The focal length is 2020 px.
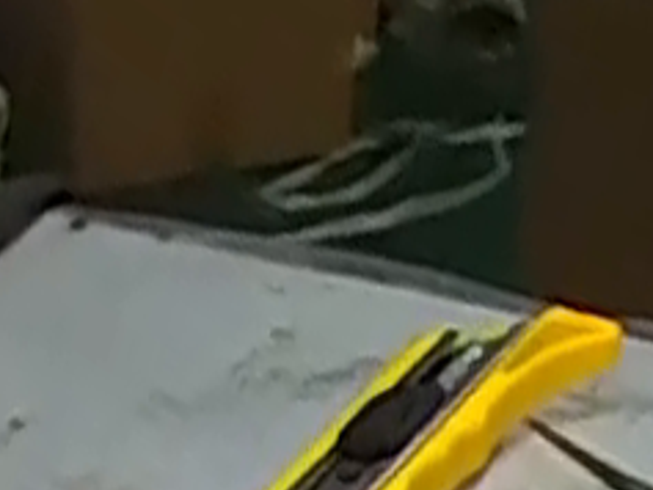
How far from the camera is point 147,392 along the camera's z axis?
0.521m

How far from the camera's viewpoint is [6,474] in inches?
18.83

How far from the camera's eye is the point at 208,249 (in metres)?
0.605

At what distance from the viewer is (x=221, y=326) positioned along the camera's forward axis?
0.562 meters

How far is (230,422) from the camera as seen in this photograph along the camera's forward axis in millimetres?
509

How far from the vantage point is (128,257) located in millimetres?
609

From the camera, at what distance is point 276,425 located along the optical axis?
510mm

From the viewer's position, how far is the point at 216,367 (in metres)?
0.534

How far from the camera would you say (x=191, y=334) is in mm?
555
